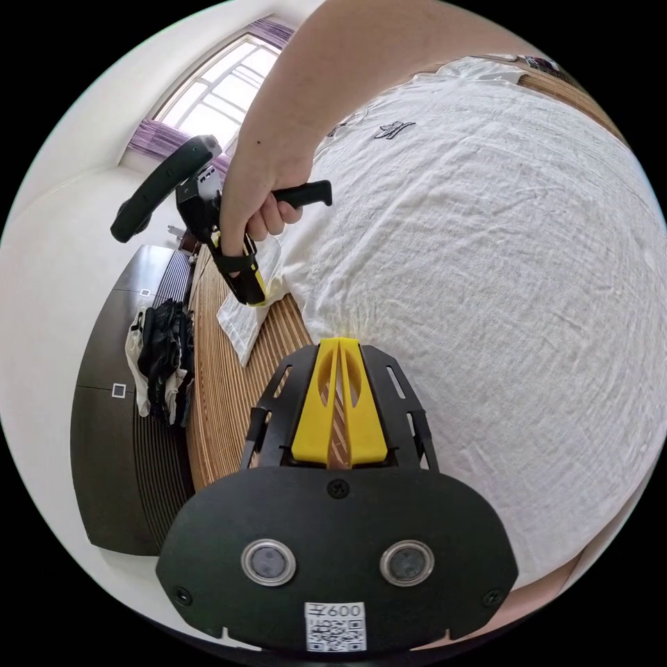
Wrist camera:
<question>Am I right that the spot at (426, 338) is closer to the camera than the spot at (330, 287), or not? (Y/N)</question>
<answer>Y</answer>
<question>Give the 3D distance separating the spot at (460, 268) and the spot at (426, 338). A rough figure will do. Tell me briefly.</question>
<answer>About 69 millimetres apart.</answer>
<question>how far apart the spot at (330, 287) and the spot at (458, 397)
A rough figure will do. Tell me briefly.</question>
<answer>Best guess: 190 millimetres.</answer>
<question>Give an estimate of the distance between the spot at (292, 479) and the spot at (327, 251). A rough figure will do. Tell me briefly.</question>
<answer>My estimate is 275 millimetres.</answer>
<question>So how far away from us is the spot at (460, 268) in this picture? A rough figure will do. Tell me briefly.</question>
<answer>144 millimetres or so.</answer>
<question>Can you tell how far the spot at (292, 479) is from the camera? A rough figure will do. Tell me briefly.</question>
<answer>49 millimetres or so.</answer>
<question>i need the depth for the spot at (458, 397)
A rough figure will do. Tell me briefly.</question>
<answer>130 millimetres, roughly.</answer>
